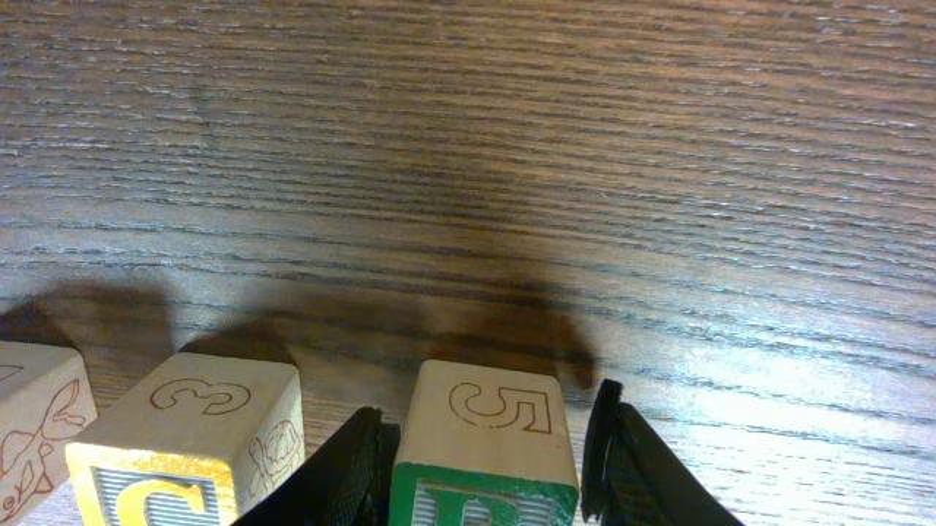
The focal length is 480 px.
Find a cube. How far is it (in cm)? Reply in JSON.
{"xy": [486, 466], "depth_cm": 7.5}
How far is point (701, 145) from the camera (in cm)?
8.6
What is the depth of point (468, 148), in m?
0.089
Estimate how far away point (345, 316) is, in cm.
10.2
